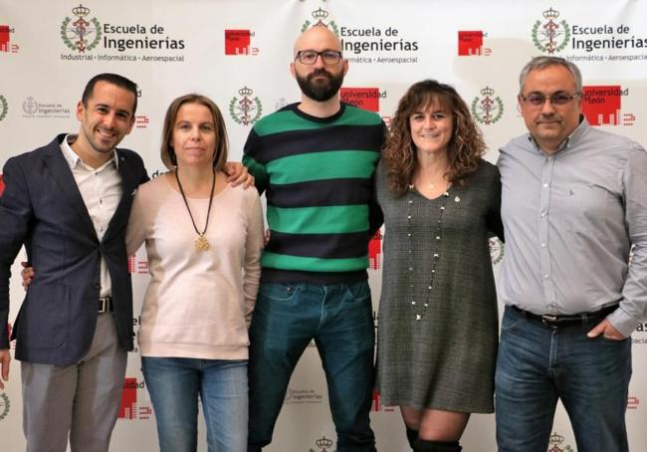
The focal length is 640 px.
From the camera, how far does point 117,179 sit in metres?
2.04

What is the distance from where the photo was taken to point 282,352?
83.7 inches

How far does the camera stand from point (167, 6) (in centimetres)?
284

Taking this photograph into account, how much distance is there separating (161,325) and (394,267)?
0.74 m

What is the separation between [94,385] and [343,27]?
1808mm

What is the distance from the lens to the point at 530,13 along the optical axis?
2.85 meters

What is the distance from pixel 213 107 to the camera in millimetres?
2072

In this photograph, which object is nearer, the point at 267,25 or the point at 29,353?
the point at 29,353

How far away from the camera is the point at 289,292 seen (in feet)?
6.91

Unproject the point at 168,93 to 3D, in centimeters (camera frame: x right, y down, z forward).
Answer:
(-69, -59, 286)

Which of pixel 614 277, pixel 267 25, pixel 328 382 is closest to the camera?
pixel 614 277

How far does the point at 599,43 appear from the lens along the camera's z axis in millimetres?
2844

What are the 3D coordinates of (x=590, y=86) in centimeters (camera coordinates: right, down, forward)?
(118, -62, 285)

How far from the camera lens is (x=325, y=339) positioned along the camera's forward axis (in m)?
2.13

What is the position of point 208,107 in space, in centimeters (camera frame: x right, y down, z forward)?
(-37, -38, 206)

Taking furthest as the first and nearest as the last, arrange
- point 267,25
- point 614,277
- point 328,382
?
point 267,25 → point 328,382 → point 614,277

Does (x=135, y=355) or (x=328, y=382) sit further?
(x=135, y=355)

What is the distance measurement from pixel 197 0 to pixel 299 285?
148 cm

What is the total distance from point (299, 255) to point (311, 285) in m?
0.11

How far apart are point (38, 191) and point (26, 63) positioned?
1.22 metres

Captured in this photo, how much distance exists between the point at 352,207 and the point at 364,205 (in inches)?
2.0

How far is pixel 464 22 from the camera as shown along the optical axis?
286cm

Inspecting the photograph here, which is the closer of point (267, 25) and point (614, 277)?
point (614, 277)
